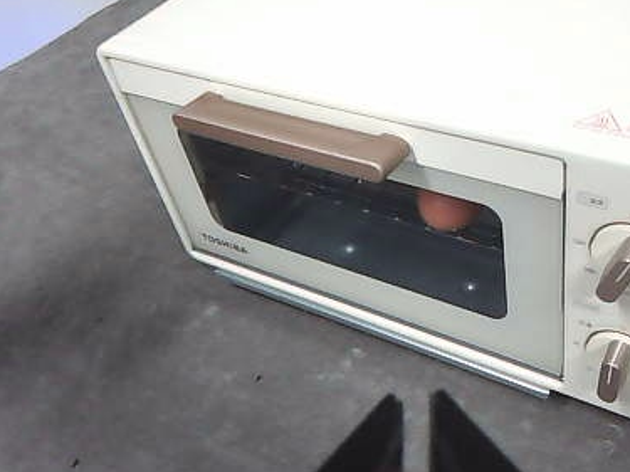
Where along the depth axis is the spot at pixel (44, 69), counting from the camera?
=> 37.0 inches.
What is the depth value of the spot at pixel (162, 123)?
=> 19.4 inches.
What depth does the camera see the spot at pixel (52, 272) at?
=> 25.8 inches.
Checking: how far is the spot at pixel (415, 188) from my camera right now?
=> 16.6 inches.
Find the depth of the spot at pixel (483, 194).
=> 14.3 inches.
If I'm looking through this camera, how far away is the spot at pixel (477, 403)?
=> 18.6 inches.
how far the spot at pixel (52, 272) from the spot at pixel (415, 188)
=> 14.2 inches.
